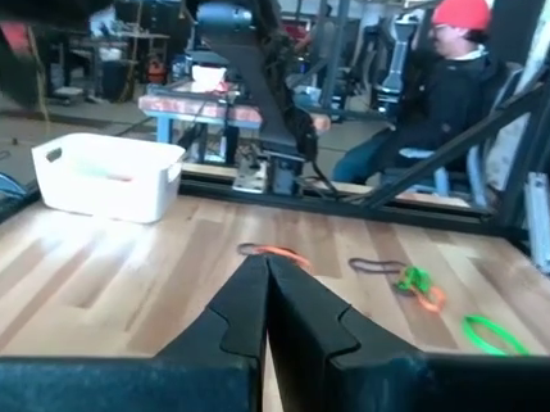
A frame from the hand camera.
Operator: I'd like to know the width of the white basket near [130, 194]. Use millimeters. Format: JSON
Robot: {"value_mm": 200}
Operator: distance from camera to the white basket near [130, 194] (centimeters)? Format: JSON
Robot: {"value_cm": 57}
